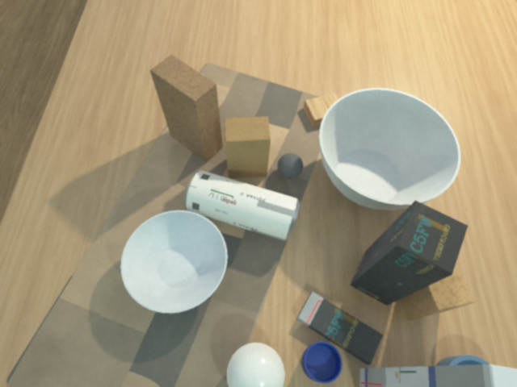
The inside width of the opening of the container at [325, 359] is 1.4 inches.
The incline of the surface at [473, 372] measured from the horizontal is 90 degrees.
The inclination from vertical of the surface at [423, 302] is 0 degrees.
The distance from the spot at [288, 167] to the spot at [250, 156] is 2.2 inches.
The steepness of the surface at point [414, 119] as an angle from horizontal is 71 degrees.
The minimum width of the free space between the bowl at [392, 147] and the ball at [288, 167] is 1.1 inches.
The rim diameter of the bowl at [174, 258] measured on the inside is 4.4 inches.
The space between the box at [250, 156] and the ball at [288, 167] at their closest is 0.5 inches.
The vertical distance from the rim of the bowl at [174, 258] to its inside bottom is 1.3 inches.
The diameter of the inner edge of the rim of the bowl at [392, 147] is 6.3 inches.
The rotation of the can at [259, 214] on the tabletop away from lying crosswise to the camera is 18 degrees.
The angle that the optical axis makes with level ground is 63 degrees.
